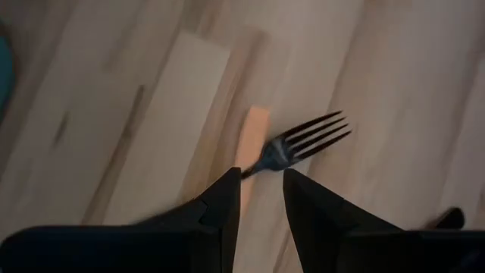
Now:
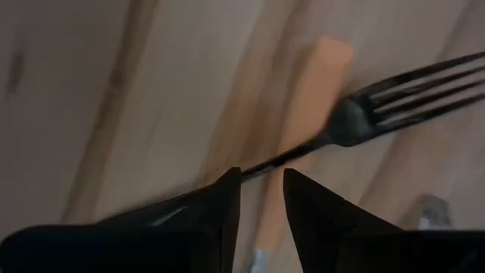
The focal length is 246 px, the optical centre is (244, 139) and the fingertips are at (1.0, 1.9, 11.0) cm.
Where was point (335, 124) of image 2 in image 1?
[266, 156]
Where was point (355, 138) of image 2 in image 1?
[280, 164]
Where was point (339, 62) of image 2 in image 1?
[264, 118]
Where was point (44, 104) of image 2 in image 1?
[76, 149]
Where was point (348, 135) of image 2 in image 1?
[276, 162]
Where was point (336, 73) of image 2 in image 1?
[262, 126]
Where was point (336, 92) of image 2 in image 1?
[264, 137]
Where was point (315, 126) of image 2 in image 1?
[254, 158]
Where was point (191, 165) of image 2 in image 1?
[174, 187]
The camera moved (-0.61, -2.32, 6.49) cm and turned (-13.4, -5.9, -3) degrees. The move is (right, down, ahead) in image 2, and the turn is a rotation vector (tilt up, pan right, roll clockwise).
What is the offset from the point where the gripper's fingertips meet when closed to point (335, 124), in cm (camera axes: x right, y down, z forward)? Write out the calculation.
Same point in image 1: (266, 156)
Lens distortion: small
Corrected for the turn = (266, 156) rotated by (13.4, 5.9, 3) degrees = (293, 100)
Shift in x = 293 − 335 = -42 px
Pixels from centre = 293 − 244 = 49 px
Depth = (focal length × move right − pixels from centre × move ahead) / shift = (246 × (-0.61) − 49 × 6.49) / (-42) = (-150.06 − 318.01) / (-42) = -468.07 / (-42) = 11.1 cm
Right of the camera = (x − centre x) × depth / focal length = (335 − 244) × 11.1 / 246 = 4.1 cm
Down from the camera = (y − centre y) × depth / focal length = (124 − 139) × 11.1 / 246 = -0.7 cm
From the fingertips = (right, down, depth) − fingertips = (4.1, -0.7, 11.1) − (1.0, 1.9, 11.0) = (3.1, -2.6, 0.1) cm
Would closing now pinch that exact spot? no
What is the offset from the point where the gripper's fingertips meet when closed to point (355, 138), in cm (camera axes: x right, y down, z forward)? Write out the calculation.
Same point in image 1: (280, 164)
Lens distortion: small
Corrected for the turn = (280, 164) rotated by (13.4, 5.9, 3) degrees = (307, 109)
Shift in x = 307 − 355 = -48 px
Pixels from centre = 307 − 244 = 63 px
Depth = (focal length × move right − pixels from centre × move ahead) / shift = (246 × (-0.61) − 63 × 6.49) / (-48) = (-150.06 − 408.87) / (-48) = -558.93 / (-48) = 11.6 cm
Right of the camera = (x − centre x) × depth / focal length = (355 − 244) × 11.6 / 246 = 5.2 cm
Down from the camera = (y − centre y) × depth / focal length = (138 − 139) × 11.6 / 246 = 0.0 cm
From the fingertips = (right, down, depth) − fingertips = (5.2, 0.0, 11.6) − (1.0, 1.9, 11.0) = (4.2, -1.9, 0.6) cm
Would closing now pinch that exact spot? maybe
